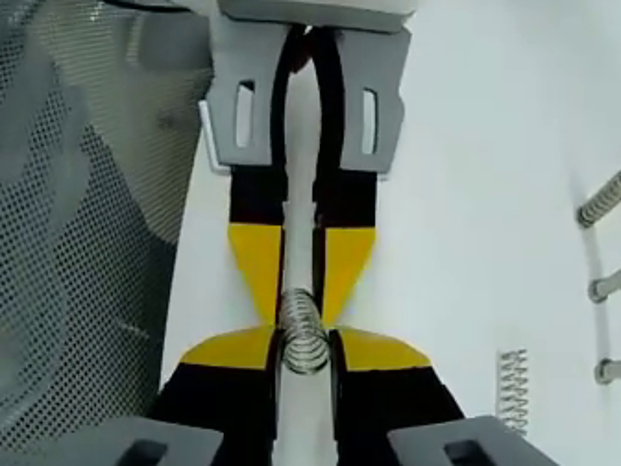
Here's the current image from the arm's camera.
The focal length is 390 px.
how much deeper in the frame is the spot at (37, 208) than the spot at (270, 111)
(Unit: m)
0.04 metres
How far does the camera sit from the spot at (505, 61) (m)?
0.28 metres
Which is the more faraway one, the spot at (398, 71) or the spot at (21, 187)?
the spot at (21, 187)
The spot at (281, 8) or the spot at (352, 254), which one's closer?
the spot at (281, 8)
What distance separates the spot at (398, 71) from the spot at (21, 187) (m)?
0.21 metres
